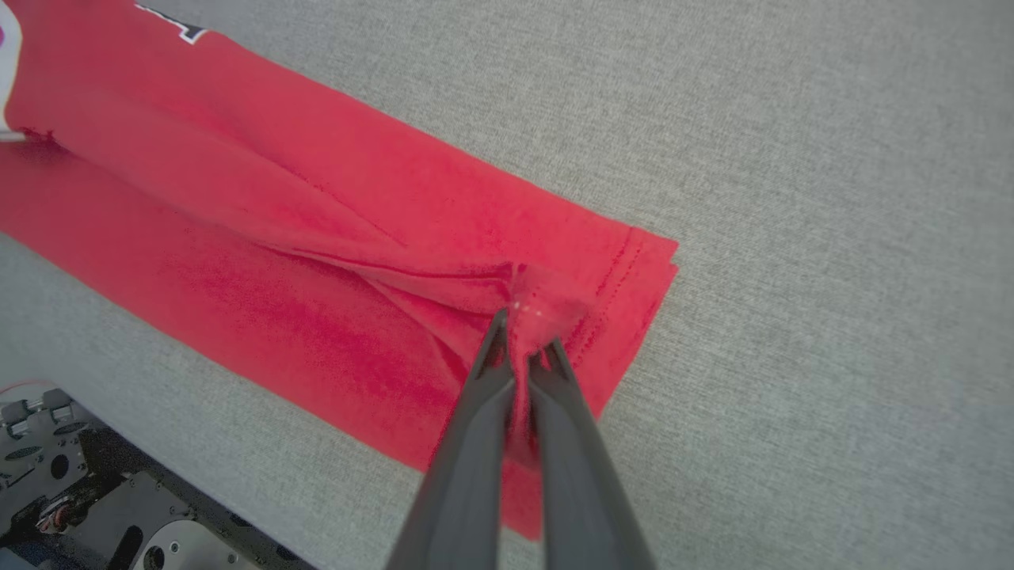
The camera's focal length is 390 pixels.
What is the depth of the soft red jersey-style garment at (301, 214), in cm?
17.7
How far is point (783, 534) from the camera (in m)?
0.134
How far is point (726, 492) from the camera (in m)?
0.138
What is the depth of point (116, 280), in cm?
18.6
